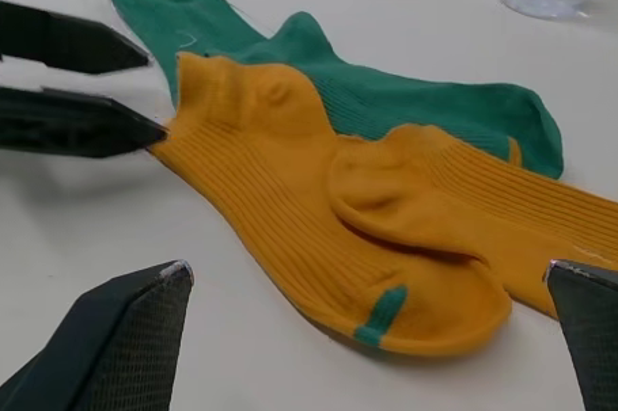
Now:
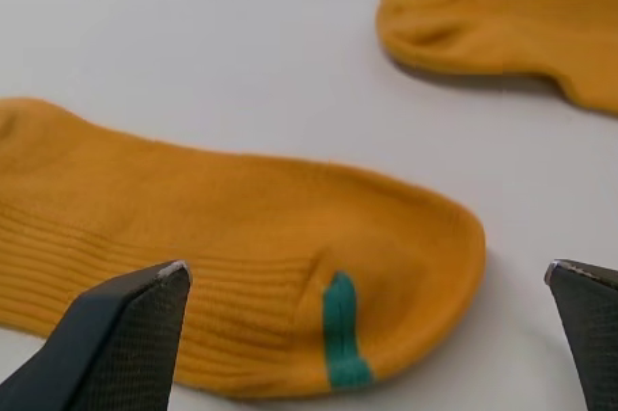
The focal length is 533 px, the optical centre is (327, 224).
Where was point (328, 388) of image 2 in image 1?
moved
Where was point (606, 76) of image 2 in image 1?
[518, 262]
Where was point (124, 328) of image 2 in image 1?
on the gripper
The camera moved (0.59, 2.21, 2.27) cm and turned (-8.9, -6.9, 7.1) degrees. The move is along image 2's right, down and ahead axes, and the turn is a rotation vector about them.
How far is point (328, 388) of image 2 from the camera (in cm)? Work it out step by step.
In image 1: it moved, so can't triangulate
Estimated depth: about 11.9 cm
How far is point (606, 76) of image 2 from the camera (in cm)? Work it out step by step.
In image 1: (518, 262)
Lens distortion: small
Corrected for the turn = (518, 262) rotated by (8.9, 6.9, -7.1) degrees = (593, 149)
Shift in y = 149 - 76 = 73 px
Pixels from centre = 149 - 224 = -75 px
Depth = (focal length * move down - pixels from centre * move ahead) / shift = (533 * 2.21 - (-75) * 2.27) / 73 = (1177.93 - (-170.25)) / 73 = 1348.18 / 73 = 18.5 cm
